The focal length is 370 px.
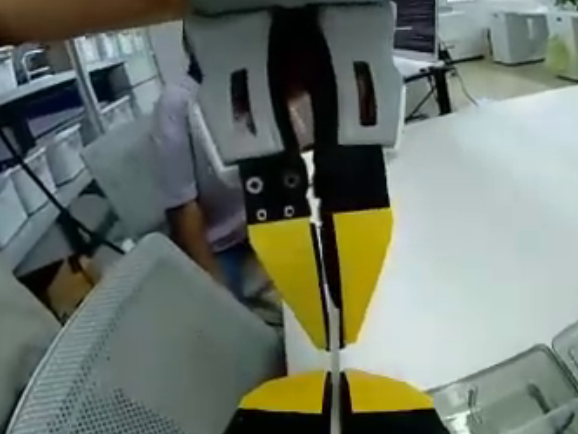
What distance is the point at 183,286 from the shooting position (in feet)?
0.980

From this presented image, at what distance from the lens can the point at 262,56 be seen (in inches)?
4.89

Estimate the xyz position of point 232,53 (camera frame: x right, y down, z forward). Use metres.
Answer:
(-0.022, -0.060, 0.124)

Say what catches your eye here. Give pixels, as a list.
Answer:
- thin divider (333, 337)

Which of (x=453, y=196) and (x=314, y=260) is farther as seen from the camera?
(x=453, y=196)

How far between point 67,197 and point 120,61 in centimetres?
129.2

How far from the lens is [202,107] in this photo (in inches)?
4.90

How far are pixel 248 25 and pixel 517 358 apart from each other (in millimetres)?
253

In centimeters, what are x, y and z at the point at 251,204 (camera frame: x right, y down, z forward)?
(-1.2, -0.4, 12.2)

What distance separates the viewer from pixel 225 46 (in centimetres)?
12.4

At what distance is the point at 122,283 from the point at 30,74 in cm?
197.2

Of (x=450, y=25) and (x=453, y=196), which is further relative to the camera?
(x=450, y=25)

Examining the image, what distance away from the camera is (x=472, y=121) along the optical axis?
69.2 cm

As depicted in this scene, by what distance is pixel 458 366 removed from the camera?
263 mm

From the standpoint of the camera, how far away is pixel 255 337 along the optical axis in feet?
1.104

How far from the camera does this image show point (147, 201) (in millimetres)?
1158

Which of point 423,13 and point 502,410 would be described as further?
point 423,13

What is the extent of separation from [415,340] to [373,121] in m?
0.244
